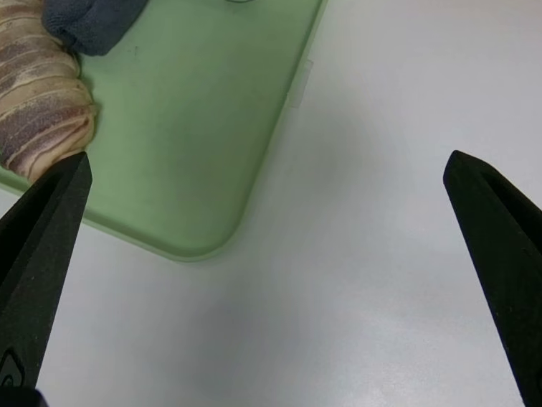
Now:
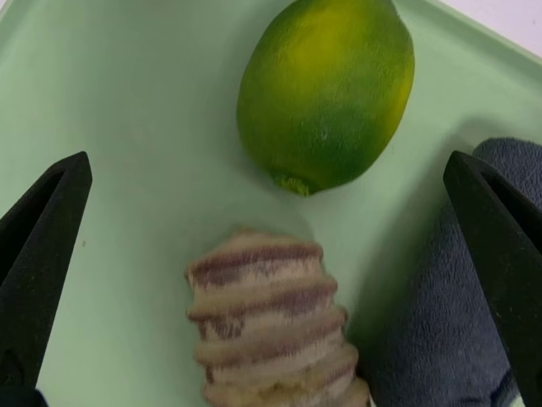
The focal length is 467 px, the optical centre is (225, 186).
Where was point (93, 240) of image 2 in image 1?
out of view
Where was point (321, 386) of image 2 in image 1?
[7, 20]
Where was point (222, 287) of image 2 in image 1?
out of view
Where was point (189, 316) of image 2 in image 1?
out of view
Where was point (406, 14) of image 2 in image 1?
out of view
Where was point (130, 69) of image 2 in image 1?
out of view
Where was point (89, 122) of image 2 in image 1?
out of view
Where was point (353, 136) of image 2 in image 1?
out of view
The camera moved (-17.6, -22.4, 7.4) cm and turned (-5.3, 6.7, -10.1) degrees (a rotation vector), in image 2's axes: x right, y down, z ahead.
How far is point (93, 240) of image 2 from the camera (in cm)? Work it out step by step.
In image 1: out of view, so can't triangulate
Depth by eye ≈ 22.3 cm
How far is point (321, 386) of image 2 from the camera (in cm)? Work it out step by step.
In image 1: (7, 20)
Lens distortion: small
Corrected for the turn = (7, 20) rotated by (5.3, -6.7, 10.1) degrees = (-34, -88)
Disparity in y = -88 − 386 = -474 px
Pixels from centre = -88 − 186 = -274 px
Depth = (focal length × move down − pixels from centre × move ahead) / disparity = (467 × (-22.4) − (-274) × 7.4) / (-474) = (-10460.8 − (-2027.6)) / (-474) = -8433.2 / (-474) = 17.8 cm
